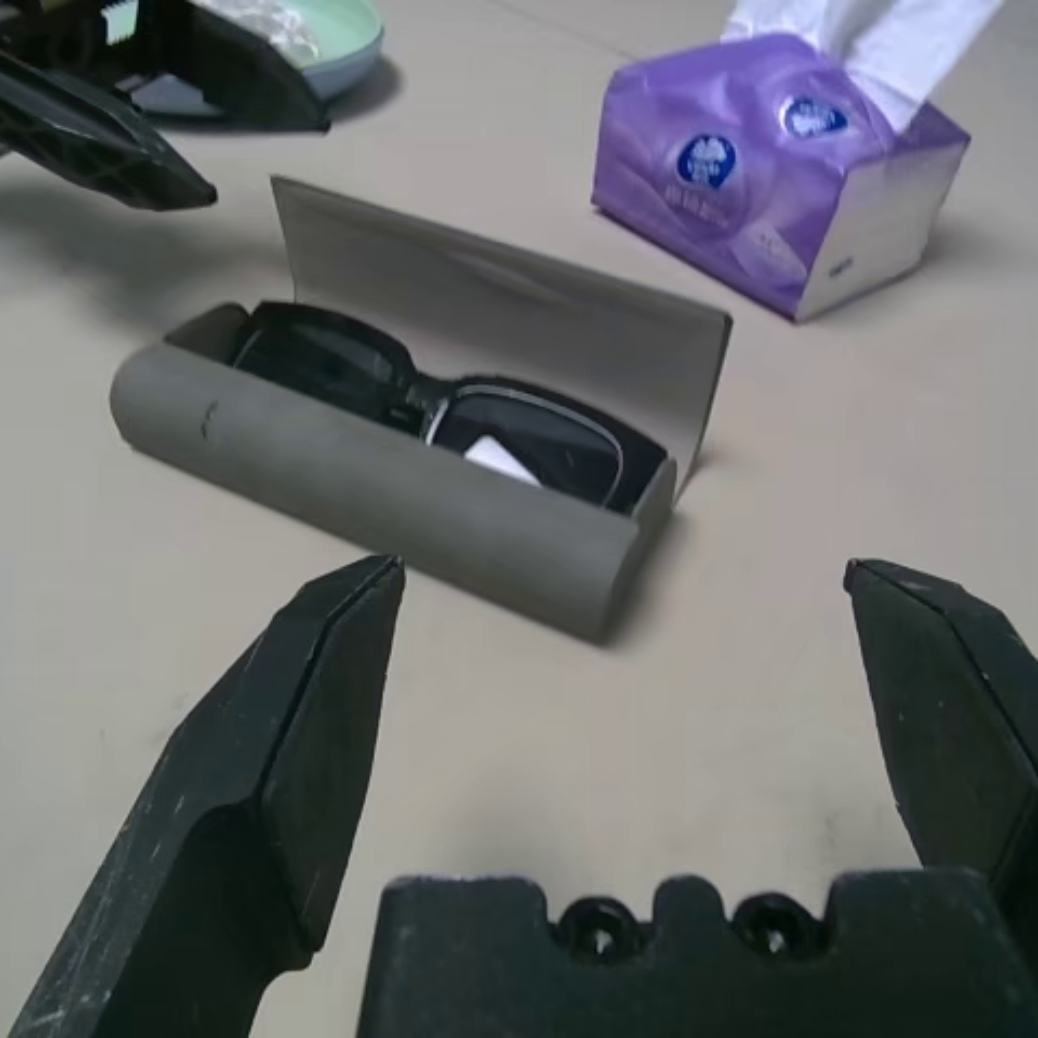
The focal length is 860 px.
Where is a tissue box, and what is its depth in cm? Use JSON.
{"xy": [747, 156], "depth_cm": 32.2}
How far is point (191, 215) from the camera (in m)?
0.352
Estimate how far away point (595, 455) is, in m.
0.228
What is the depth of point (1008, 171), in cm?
48.8
